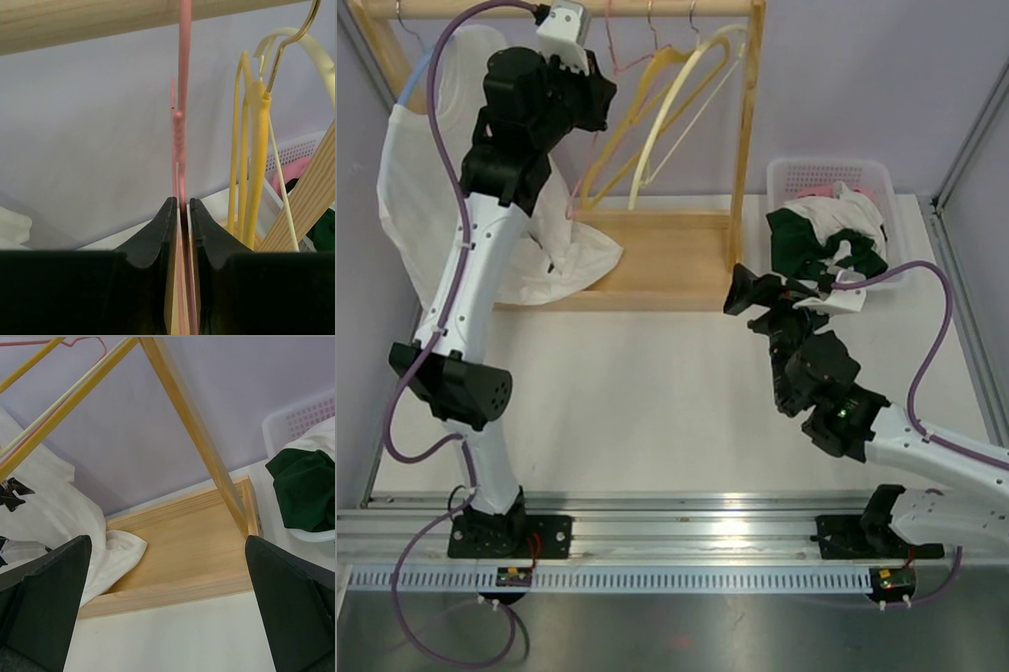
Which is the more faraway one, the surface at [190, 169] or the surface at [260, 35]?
The surface at [190, 169].
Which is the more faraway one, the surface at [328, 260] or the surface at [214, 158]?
The surface at [214, 158].
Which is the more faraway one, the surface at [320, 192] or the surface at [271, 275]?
The surface at [320, 192].
